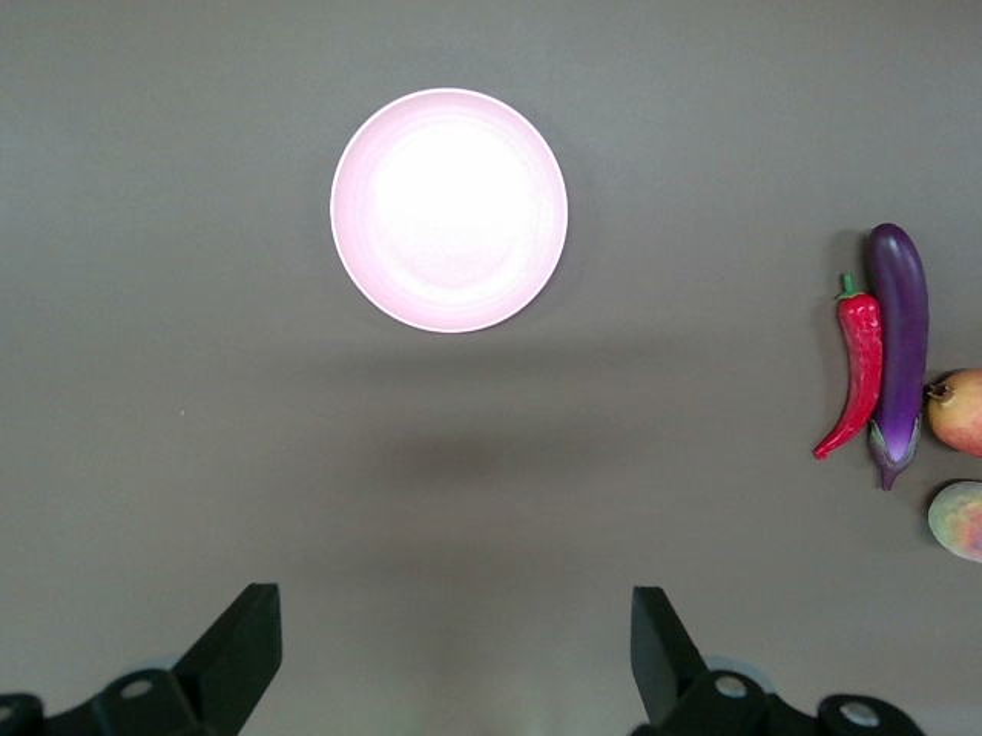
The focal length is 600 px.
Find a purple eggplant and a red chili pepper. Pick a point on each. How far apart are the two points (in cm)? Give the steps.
Purple eggplant: pixel (895, 259), depth ≈ 49.4 cm
Red chili pepper: pixel (861, 322), depth ≈ 51.5 cm
Difference across the image ≈ 5.3 cm
Depth difference = 51.5 − 49.4 = 2.1 cm
Straight-line distance = √(difference across the image² + depth difference²) = √(5.3² + 2.1²) = 5.7 cm
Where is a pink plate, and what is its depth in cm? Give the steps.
Pixel: (448, 192)
Opposite edges: (363, 125), (535, 297)
Size in the image = √((535 − 363)² + (297 − 125)²) = 243 px
Physical size ≈ 19.7 cm
Depth = focal length × physical size / size in the image = 600 × 19.7 / 243 = 48.6 cm
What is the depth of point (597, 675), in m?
0.62
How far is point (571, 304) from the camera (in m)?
0.53
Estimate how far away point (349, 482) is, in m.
0.57
